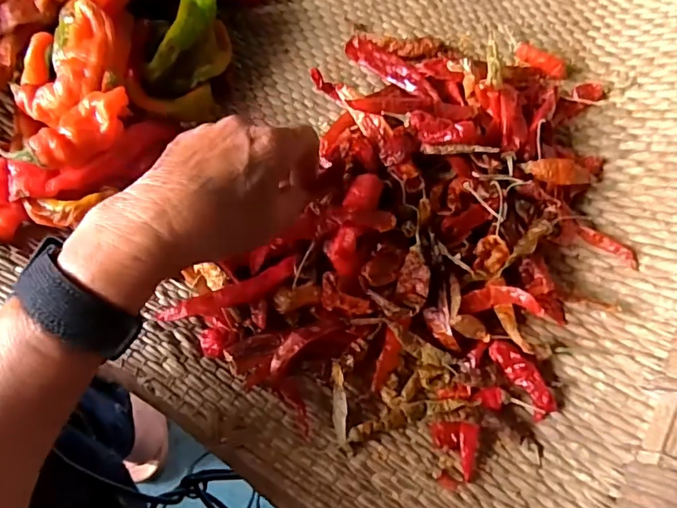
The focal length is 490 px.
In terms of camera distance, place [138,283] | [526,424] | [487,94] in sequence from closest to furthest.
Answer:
[138,283] → [526,424] → [487,94]

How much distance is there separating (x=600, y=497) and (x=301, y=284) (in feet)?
0.755

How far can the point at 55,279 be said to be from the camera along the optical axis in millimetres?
201

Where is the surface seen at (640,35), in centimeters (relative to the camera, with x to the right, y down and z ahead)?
(27.6, -20.2, 47.3)

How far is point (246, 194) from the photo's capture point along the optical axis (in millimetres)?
241

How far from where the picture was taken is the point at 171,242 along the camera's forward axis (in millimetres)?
220

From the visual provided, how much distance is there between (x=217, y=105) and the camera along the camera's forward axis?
0.405 m

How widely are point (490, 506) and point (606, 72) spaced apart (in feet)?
1.270

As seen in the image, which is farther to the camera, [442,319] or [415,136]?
[415,136]

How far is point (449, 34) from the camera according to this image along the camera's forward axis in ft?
1.520

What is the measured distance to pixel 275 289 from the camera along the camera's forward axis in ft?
1.109

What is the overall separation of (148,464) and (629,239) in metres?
0.593

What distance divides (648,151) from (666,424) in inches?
8.55

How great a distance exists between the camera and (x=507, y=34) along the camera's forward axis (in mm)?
469

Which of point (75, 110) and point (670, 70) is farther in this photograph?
point (670, 70)

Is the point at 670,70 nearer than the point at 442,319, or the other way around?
the point at 442,319

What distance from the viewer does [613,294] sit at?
37.1cm

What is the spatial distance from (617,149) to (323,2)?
0.954 feet

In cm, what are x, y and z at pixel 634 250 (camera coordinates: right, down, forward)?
(21.7, -0.3, 37.9)

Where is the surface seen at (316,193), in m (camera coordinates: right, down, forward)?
(-0.015, -0.039, 0.311)

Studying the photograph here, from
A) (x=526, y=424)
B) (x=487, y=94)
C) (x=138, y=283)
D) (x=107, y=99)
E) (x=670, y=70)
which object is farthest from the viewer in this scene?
(x=670, y=70)

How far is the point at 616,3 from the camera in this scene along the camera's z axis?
1.641 feet

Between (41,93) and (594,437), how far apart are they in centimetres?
43.4
